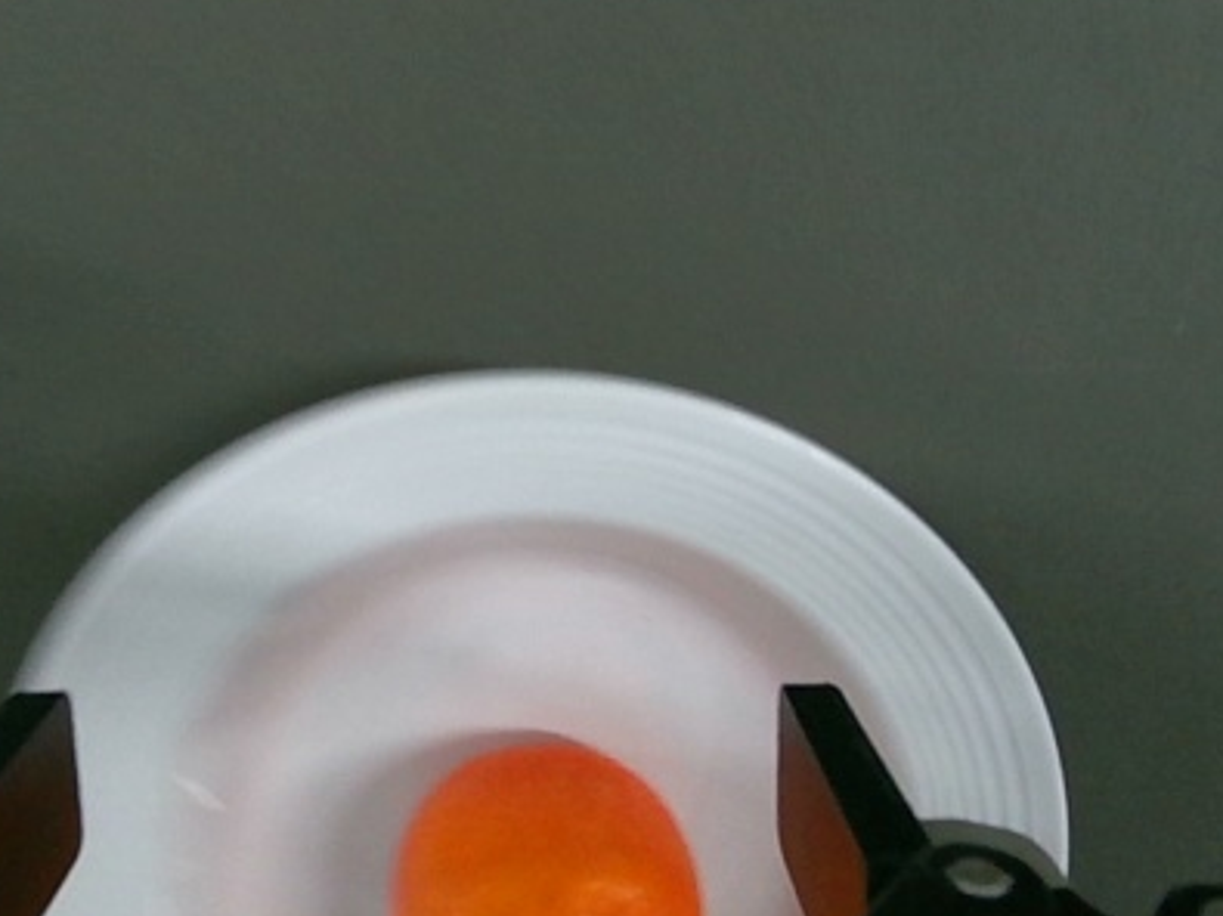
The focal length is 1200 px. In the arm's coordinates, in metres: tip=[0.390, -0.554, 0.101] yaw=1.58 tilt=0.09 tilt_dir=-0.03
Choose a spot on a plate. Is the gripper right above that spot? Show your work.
Plate: at (431, 570)
Going straight down, the gripper lands at: (458, 545)
Error right in the picture ≈ -0.006 m
Error up in the picture ≈ -0.009 m
Picture right, in the arm's axes = (cos(yaw), sin(yaw)) = (cos(1.58), sin(1.58)) = (-0.009, 1.000)
Picture up, in the arm's axes = (-sin(yaw), cos(yaw)) = (-1.000, -0.009)
Move = error right · picture right + error up · picture up = -0.006 · (-0.009, 1.000) + (-0.009) · (-1.000, -0.009) = (0.009, -0.006) m
Target = tip + move = (0.390, -0.554) + (0.009, -0.006) = (0.399, -0.560) m
Distance to move = √(0.009² + (-0.006)²) = 0.011 m
Lined up (within 0.02 m)? 0.011 < 0.02, so yes
